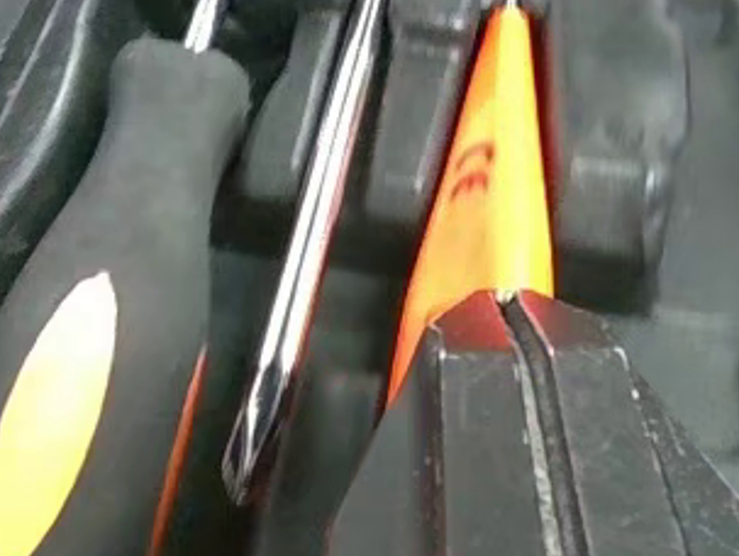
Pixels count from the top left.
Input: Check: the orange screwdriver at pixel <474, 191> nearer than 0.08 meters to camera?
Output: no
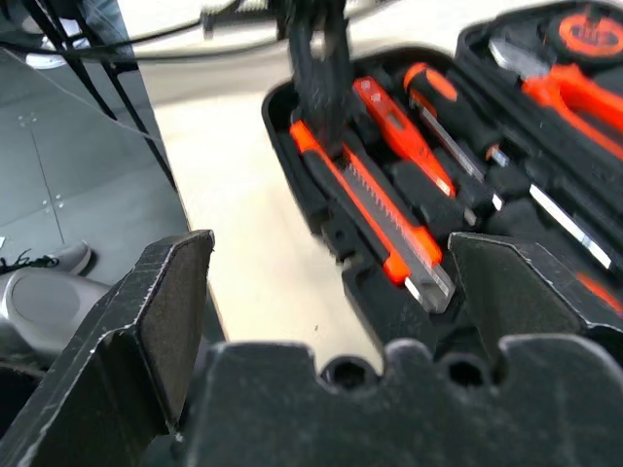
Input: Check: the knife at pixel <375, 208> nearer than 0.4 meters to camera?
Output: yes
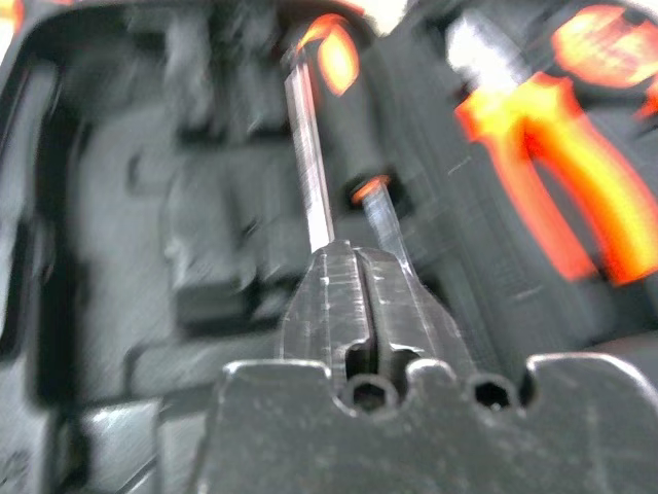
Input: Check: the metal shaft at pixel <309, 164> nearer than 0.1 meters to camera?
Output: no
